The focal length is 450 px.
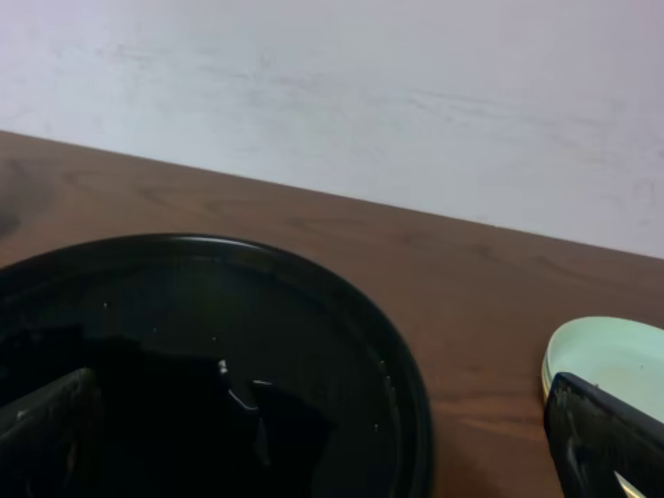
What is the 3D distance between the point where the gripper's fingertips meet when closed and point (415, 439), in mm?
204

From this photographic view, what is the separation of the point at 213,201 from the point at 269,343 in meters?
0.253

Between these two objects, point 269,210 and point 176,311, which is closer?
point 176,311

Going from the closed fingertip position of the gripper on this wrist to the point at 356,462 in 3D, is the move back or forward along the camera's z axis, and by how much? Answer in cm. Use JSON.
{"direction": "forward", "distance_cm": 17.8}

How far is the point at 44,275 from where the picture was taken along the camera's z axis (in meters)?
0.354

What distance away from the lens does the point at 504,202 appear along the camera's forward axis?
0.568 metres

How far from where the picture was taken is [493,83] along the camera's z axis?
50.5 centimetres

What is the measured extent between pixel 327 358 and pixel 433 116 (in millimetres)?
329

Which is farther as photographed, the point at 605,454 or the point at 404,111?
the point at 404,111

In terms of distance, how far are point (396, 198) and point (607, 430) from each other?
20.62 inches

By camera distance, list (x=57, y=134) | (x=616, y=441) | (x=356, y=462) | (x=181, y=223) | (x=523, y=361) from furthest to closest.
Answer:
1. (x=57, y=134)
2. (x=181, y=223)
3. (x=523, y=361)
4. (x=356, y=462)
5. (x=616, y=441)

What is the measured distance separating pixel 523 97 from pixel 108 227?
471mm

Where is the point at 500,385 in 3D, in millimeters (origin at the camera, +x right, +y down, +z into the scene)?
(127, 103, 342)

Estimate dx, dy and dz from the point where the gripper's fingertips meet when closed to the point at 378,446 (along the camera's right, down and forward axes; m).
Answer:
(0.032, 0.090, 0.189)

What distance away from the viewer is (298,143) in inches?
22.69

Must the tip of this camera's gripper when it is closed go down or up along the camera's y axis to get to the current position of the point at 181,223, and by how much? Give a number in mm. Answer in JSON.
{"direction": "up", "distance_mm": 62}

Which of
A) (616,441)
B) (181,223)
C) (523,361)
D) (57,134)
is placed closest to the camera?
(616,441)

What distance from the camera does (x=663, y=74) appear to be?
47.8 centimetres

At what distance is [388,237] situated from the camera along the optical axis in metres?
0.538

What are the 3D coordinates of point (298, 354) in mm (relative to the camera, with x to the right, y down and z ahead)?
(-27, 82, 347)

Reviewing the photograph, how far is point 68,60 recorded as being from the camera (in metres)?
0.580

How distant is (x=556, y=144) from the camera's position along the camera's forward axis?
1.723 ft

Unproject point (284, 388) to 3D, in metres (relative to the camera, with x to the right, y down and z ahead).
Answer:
(-0.034, 0.099, 0.318)

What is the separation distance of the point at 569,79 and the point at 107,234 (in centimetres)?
51.2

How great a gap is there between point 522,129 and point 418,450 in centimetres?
40.1

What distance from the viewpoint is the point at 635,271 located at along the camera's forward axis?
51.7 centimetres
